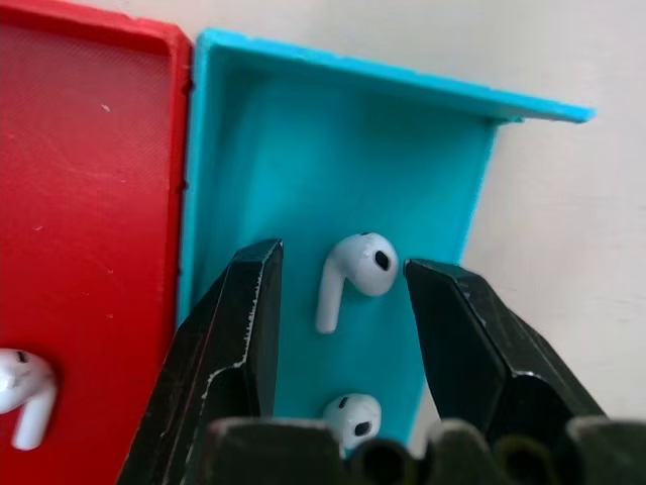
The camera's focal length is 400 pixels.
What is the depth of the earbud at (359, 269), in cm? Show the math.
Physical size ≈ 2.5 cm
Opposite edges: (318, 300), (392, 245)
Size in the image = √((392 − 318)² + (300 − 245)²) = 92 px
Depth = focal length × physical size / size in the image = 400 × 2.5 / 92 = 10.9 cm
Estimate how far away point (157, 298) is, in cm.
10.1
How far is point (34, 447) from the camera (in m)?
0.11
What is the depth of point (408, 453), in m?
0.06
